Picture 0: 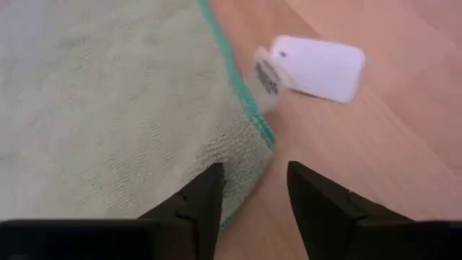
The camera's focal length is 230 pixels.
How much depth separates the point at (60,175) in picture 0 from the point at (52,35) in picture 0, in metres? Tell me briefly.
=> About 0.047 m further away.
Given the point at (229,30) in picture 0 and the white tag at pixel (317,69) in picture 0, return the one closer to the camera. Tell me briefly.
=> The white tag at pixel (317,69) in picture 0, I think.
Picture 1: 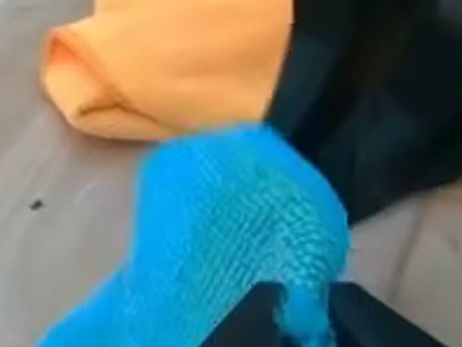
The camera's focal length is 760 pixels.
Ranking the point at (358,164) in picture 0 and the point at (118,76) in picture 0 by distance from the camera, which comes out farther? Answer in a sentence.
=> The point at (118,76) in picture 0 is the more distant one.
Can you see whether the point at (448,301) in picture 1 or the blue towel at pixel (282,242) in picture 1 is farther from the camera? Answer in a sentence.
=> The point at (448,301) in picture 1 is more distant.
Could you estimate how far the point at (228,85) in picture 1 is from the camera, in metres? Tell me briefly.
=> 0.270 m, roughly.
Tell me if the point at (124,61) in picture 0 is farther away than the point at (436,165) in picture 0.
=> Yes
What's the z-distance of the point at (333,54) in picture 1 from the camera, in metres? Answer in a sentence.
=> I'd say 0.173 m.
